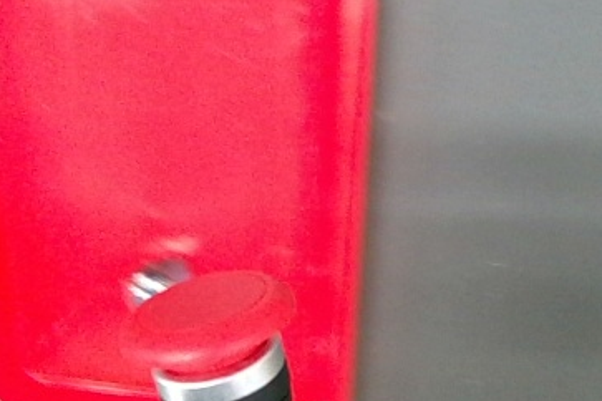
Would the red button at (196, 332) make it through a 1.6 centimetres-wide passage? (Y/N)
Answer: N
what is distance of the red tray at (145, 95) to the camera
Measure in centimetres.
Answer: Approximately 38.7 centimetres
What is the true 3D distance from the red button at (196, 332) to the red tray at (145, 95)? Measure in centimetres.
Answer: Approximately 28.5 centimetres
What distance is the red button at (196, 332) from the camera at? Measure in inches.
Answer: Approximately 5.2 inches
